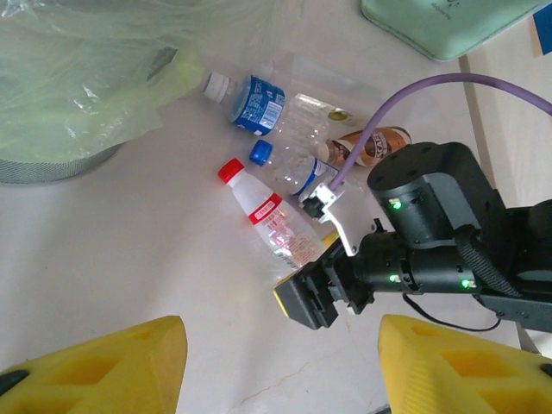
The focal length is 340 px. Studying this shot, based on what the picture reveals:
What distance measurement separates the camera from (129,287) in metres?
0.338

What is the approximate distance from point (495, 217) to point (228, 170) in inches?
10.45

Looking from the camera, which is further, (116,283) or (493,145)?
(493,145)

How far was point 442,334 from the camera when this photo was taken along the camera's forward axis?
7.7cm

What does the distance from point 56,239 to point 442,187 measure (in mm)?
331

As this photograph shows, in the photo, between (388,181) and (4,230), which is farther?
(4,230)

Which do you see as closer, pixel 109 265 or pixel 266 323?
pixel 109 265

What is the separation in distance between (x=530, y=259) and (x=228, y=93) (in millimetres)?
326

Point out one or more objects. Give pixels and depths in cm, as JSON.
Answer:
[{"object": "mint-green case", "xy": [440, 21], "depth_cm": 61.2}, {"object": "brown-labelled bottle", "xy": [378, 145], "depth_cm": 48.7}, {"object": "blue-labelled bottle", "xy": [257, 102], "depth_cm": 39.1}]

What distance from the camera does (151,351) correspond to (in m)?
0.072

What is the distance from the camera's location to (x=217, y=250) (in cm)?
39.2

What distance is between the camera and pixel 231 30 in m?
0.467

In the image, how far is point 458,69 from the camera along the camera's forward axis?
76.5 centimetres

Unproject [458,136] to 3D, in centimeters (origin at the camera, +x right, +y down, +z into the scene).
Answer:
(38.1, -14.6, 70.5)

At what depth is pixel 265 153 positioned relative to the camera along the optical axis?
16.15 inches

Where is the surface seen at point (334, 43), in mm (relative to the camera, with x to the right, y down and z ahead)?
(97, -274, 567)

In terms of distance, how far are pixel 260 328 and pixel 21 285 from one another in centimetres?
24.0

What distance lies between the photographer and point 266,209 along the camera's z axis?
38.9 centimetres
